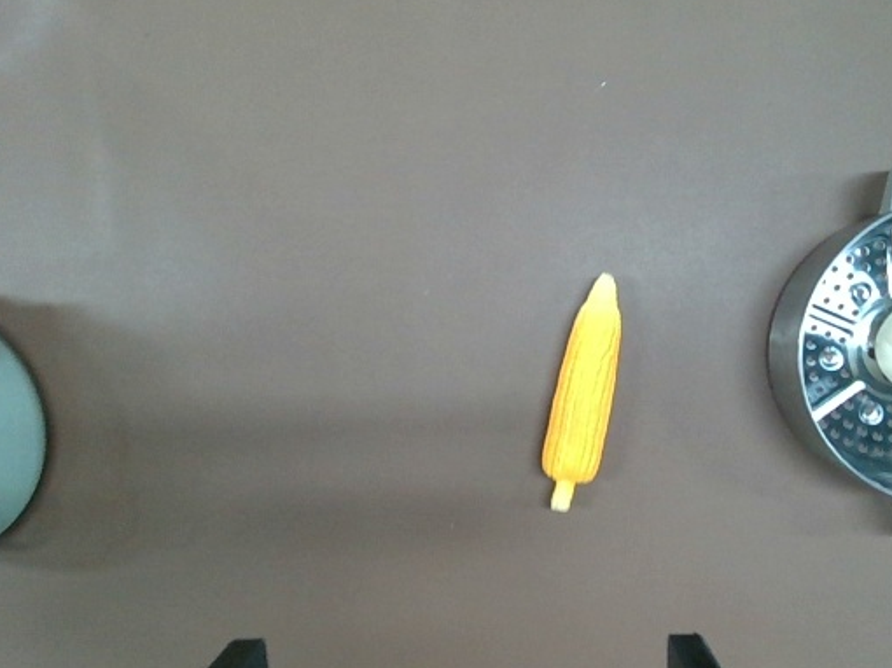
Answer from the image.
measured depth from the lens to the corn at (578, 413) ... 0.58 metres
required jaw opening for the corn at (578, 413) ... 0.05 metres
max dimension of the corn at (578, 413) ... 0.21 metres
